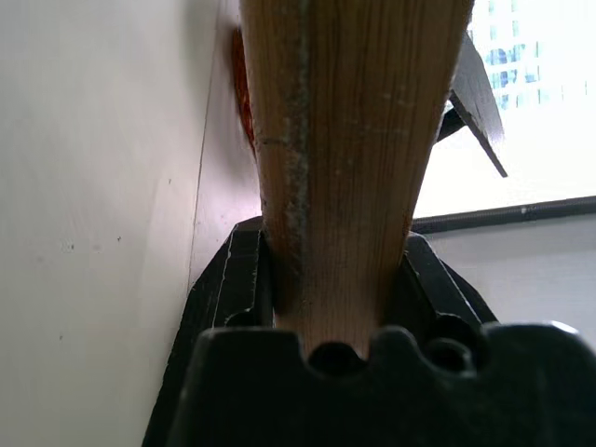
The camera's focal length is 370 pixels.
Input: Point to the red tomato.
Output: can't see any red tomato
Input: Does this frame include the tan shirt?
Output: no
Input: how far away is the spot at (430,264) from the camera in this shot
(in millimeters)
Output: 77 millimeters
